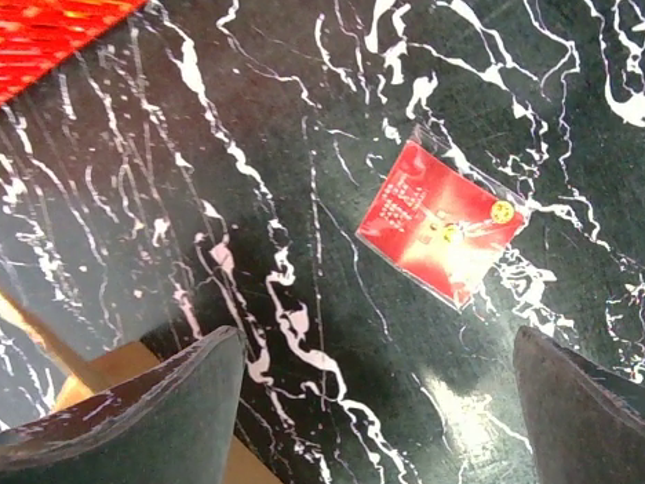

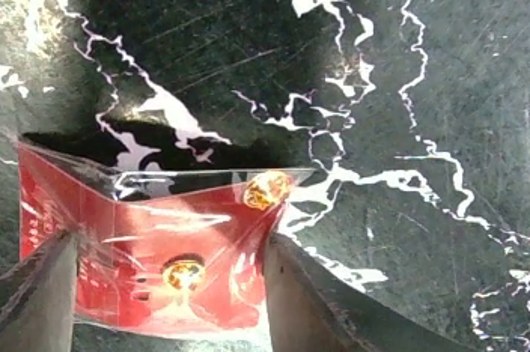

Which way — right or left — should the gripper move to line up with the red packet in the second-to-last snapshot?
right

